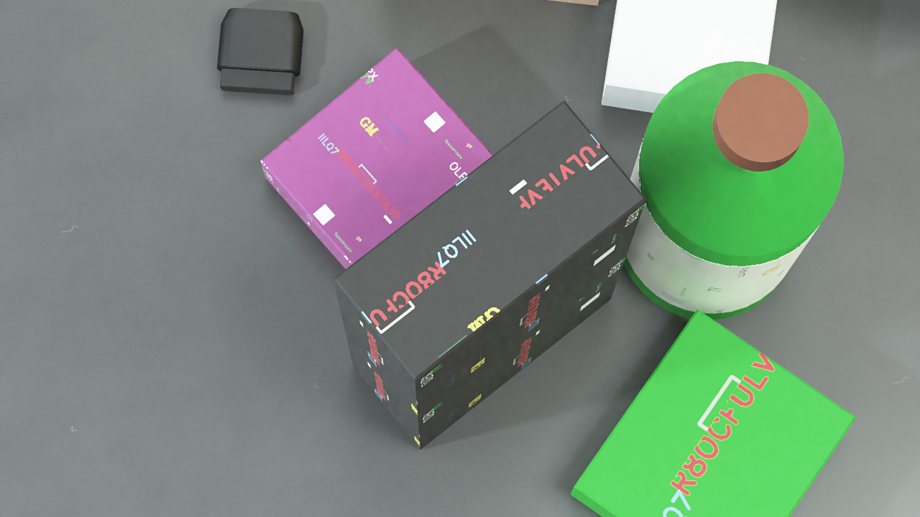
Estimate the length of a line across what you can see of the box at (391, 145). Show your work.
Real size ≈ 7.1 cm
Edge pixels: (303, 219), (445, 101)
Size in the image = √((445 - 303)² + (219 - 101)²) = 185 px
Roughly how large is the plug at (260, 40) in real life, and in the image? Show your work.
Real size ≈ 3.4 cm
Edge pixels: (257, 93), (263, 9)
Size in the image = √((263 - 257)² + (93 - 9)²) = 84 px
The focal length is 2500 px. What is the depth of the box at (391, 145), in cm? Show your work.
Distance from the camera = focal length × real size / size in the image = 2500 × 7.1 / 185 = 95.9 cm
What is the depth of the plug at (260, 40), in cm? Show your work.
Distance from the camera = focal length × real size / size in the image = 2500 × 3.4 / 84 = 101.2 cm
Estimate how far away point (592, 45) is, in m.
1.005
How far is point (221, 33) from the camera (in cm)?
99.5
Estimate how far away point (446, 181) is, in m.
0.963
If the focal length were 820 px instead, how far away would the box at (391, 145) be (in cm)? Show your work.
Distance from the camera = focal length × real size / size in the image = 820 × 7.1 / 185 = 31.5 cm
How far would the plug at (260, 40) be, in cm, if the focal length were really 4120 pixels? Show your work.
Distance from the camera = focal length × real size / size in the image = 4120 × 3.4 / 84 = 166.8 cm
